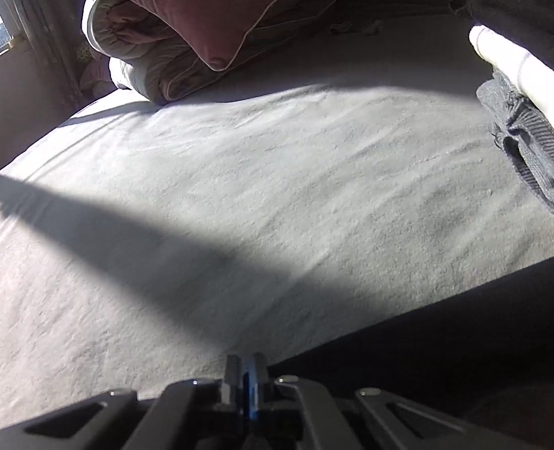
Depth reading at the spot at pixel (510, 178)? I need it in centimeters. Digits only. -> 20.1
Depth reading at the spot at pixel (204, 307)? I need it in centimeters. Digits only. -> 19.3
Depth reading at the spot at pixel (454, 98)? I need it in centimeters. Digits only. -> 30.2
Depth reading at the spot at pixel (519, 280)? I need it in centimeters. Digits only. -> 13.1
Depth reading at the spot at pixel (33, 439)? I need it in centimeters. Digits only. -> 5.6
